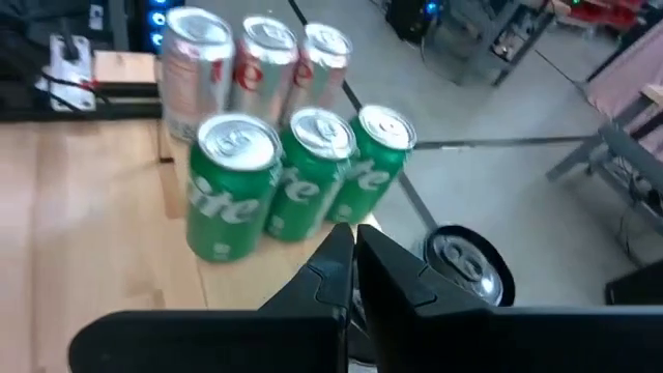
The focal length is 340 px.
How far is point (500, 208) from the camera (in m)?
2.068
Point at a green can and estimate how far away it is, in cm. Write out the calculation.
Location: (235, 167)
Edges: (187, 186), (274, 189)
Size in pixels = √((274 - 187)² + (189 - 186)²) = 87 px
Physical size ≈ 5.8 cm
Distance = focal length · physical size / size in pixels = 340 · 5.8 / 87 = 22.7 cm
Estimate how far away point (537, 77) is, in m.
3.737
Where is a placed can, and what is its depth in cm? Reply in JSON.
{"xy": [267, 53], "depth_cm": 31.9}
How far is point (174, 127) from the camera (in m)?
0.348
